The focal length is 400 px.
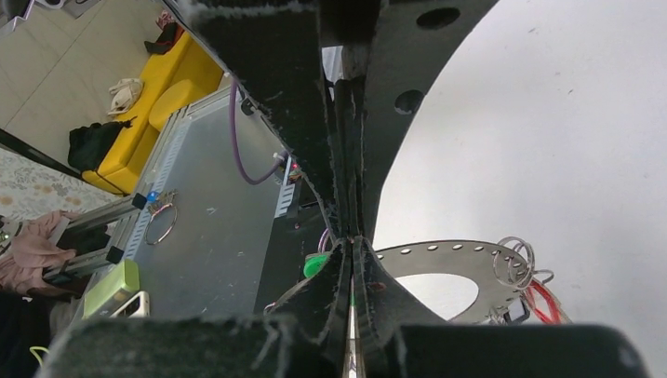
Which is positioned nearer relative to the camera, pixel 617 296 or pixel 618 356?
pixel 618 356

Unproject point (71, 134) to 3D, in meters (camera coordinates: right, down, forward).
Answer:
(-1.624, -0.336, 2.581)

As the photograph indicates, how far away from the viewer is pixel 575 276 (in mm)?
328

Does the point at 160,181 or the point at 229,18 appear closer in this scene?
the point at 229,18

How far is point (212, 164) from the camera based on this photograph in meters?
0.792

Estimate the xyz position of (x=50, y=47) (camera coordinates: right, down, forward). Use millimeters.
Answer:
(-1735, -866, 2576)

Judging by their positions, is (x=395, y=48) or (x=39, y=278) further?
(x=39, y=278)

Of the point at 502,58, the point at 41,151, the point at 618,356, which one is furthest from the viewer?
the point at 41,151

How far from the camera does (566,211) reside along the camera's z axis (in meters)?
0.363

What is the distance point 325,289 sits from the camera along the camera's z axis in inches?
3.70

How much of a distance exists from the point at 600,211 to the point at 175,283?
58.4 cm

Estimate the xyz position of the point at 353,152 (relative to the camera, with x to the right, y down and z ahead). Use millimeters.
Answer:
(6, -11, 123)

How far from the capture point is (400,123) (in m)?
0.114

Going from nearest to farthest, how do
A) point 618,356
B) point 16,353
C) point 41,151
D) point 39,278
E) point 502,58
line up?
point 618,356 < point 502,58 < point 16,353 < point 39,278 < point 41,151

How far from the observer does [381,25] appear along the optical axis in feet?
0.247

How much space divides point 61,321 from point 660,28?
1.144 meters

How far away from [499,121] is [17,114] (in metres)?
2.745

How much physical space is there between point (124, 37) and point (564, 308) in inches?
135.81

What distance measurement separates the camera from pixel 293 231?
55.3 cm

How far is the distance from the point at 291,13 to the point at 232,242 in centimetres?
58.0

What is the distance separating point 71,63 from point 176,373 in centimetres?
321.9

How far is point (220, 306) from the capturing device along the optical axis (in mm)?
551

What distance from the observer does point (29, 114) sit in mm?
2400
